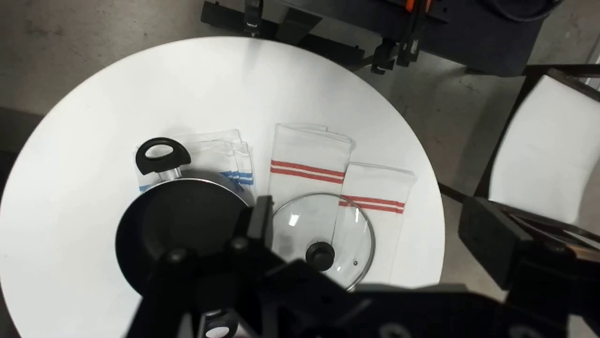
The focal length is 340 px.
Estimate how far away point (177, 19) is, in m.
1.328
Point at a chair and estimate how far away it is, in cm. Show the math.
Pixel: (543, 150)
Edge pixels: (524, 211), (575, 64)
Size in the image = sqrt((575 - 524)^2 + (211 - 64)^2) = 156 px
Actual size ≈ 48.5 cm
Distance from the camera = focal length * actual size / size in the image = 340 * 48.5 / 156 = 105.7 cm
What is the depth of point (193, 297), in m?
0.091
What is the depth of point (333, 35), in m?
1.381
